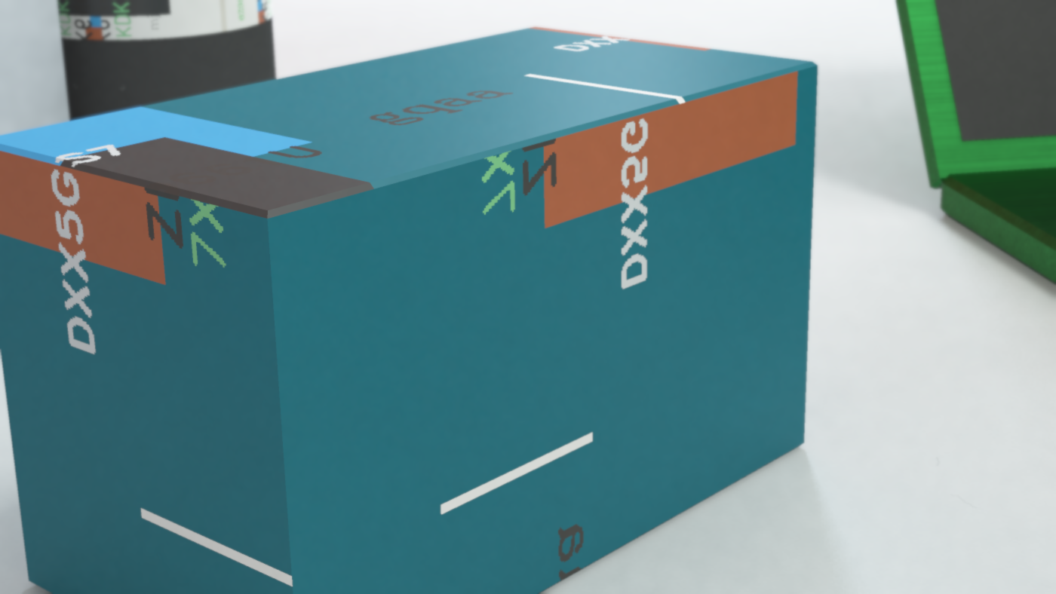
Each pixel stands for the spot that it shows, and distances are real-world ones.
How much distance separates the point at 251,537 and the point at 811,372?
17.2 centimetres

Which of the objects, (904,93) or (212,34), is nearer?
(212,34)

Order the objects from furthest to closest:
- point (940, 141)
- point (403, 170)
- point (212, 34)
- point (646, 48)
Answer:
point (212, 34) > point (940, 141) > point (646, 48) > point (403, 170)

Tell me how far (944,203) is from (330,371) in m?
0.30

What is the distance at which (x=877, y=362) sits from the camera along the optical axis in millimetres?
384

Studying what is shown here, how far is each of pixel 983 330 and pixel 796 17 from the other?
46.8 centimetres

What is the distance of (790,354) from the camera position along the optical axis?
12.93 inches

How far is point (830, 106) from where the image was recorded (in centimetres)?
64.6

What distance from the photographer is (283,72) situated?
73.1cm

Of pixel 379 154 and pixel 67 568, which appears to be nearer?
pixel 379 154

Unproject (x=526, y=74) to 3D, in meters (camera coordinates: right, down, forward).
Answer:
(0.000, -0.041, 0.308)

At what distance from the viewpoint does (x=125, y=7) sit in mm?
576

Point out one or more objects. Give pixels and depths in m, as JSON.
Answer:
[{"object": "box", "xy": [405, 316], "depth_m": 0.244}]

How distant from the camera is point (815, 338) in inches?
15.74

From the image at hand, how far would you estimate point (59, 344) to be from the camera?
26.3 centimetres

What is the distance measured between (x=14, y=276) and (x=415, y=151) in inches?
2.70

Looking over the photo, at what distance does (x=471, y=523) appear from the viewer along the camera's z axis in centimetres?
26.5

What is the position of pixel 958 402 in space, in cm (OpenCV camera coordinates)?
(9.2, 2.2, 36.1)
